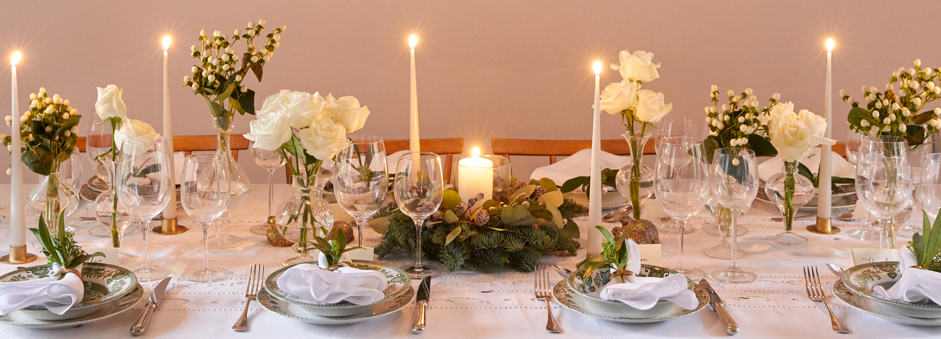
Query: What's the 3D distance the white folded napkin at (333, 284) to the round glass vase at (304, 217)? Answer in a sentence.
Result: distance from the white folded napkin at (333, 284) to the round glass vase at (304, 217) is roughly 0.42 m
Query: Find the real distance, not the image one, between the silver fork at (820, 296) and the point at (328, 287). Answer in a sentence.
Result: The point at (328, 287) lies at a distance from the silver fork at (820, 296) of about 0.85 m.
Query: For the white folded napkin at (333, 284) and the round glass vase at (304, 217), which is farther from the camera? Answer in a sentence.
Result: Depth comparison of the white folded napkin at (333, 284) and the round glass vase at (304, 217): the farther is the round glass vase.
